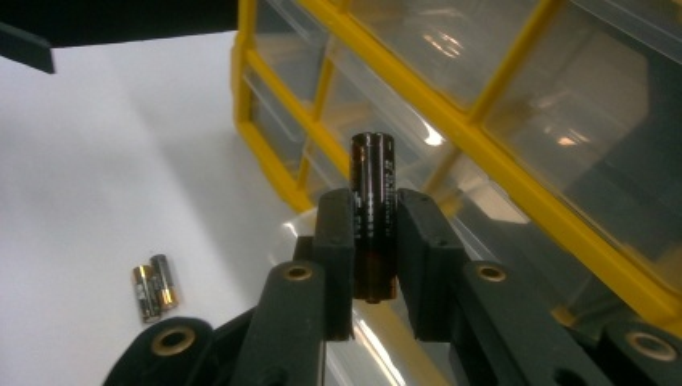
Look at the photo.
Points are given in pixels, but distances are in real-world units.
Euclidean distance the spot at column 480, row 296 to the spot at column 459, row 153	0.15m
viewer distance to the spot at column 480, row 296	0.06m
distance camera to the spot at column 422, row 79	0.21m
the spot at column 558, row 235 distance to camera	0.17m
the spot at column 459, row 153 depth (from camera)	0.20m
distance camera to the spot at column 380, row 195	0.10m
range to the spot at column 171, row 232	0.34m
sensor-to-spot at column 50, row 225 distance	0.31m
